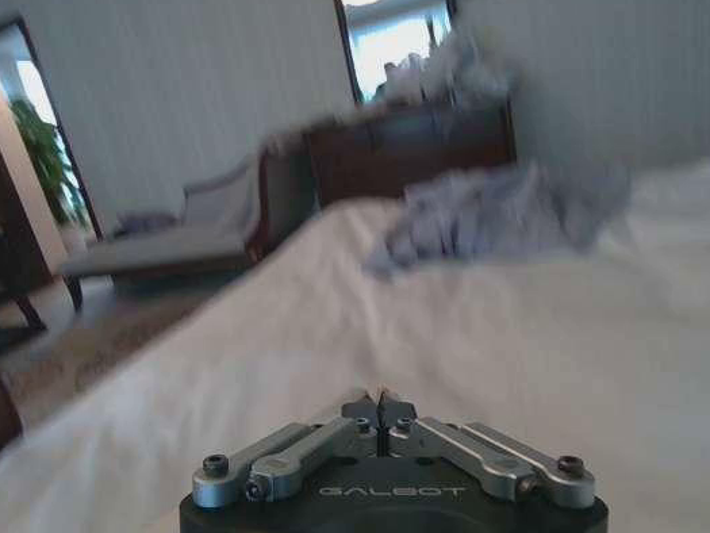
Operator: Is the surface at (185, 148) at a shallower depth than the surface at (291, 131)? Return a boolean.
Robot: False
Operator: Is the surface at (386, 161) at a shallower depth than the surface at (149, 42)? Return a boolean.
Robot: True
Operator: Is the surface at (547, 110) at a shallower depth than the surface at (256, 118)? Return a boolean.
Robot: True
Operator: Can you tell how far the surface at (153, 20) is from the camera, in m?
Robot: Close to 3.59 m.
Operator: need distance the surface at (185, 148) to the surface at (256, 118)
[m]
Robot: The distance is about 0.61 m.
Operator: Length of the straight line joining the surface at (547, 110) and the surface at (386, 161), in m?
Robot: I'd say 1.01 m.
